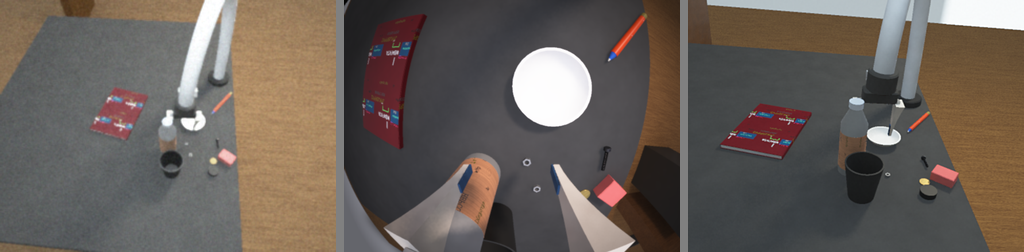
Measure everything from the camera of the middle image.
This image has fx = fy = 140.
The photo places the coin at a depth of 20 centimeters.
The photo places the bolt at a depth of 17 centimeters.
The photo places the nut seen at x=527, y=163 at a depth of 18 centimeters.
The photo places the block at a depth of 18 centimeters.
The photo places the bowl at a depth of 15 centimeters.
